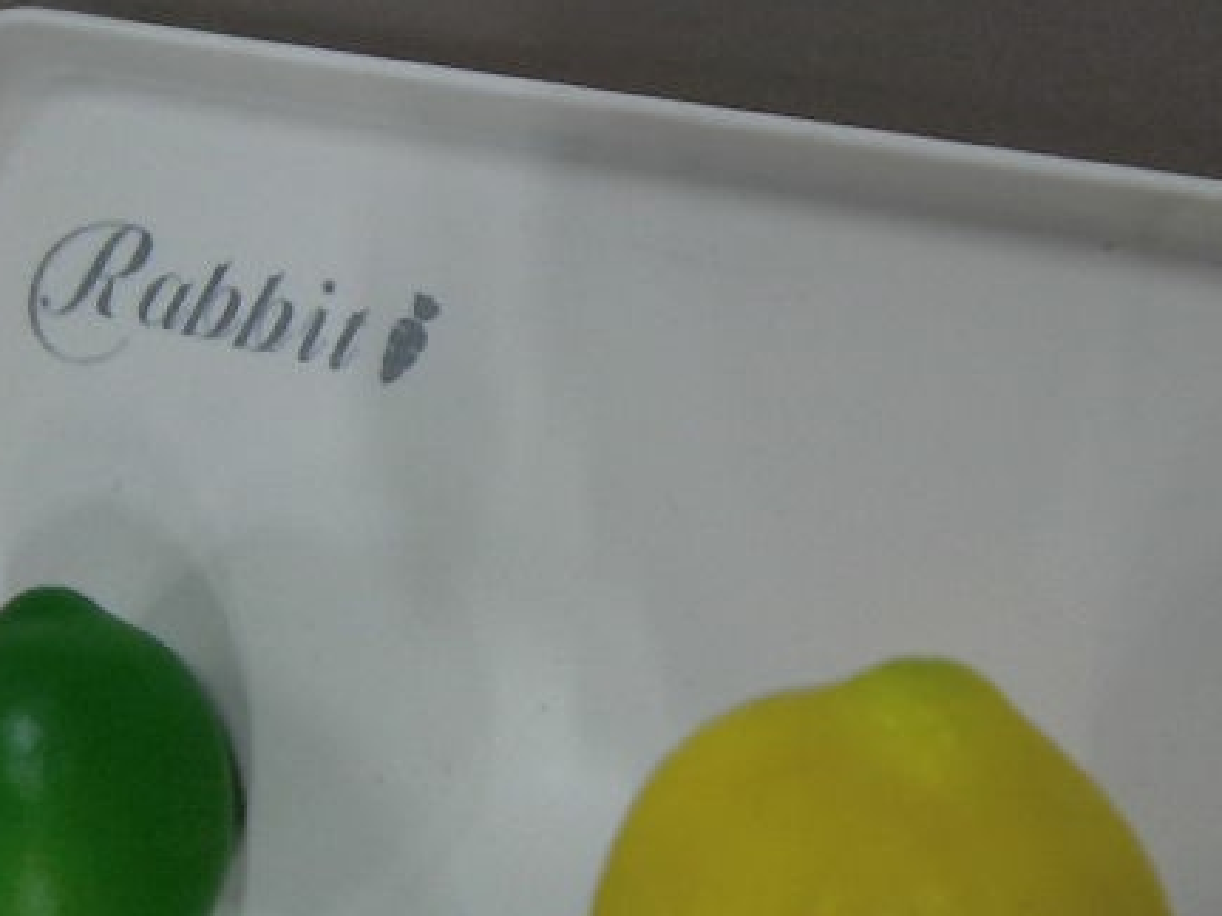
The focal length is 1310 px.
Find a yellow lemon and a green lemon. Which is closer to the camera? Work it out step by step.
Yellow lemon: at (869, 869), depth: about 15.5 cm
Green lemon: at (55, 798), depth: about 19.6 cm
Depths: 15.5 < 19.6
Closer: yellow lemon
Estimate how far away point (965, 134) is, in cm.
19.9
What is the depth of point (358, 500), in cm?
23.0
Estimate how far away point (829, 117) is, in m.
0.205
